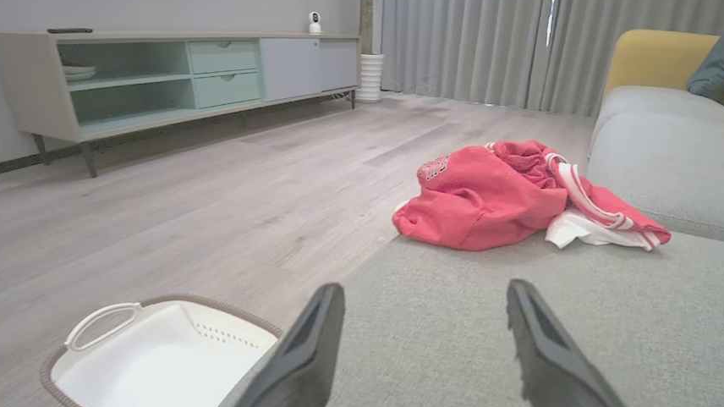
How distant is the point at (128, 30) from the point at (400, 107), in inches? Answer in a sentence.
The actual distance between the point at (400, 107) and the point at (128, 30) is close to 74.7 inches.
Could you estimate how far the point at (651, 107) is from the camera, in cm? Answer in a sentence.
Looking through the camera, the point at (651, 107) is about 157.8 centimetres away.
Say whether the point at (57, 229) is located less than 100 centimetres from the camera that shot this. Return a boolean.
False
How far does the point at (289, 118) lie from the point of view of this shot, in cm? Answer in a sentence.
Along the camera's viewing axis, the point at (289, 118) is 293.0 centimetres out.
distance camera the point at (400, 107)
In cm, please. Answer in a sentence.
From the lens, the point at (400, 107) is about 347.2 centimetres away.
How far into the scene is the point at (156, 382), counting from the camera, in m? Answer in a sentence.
From the lens, the point at (156, 382) is about 0.639 metres away.
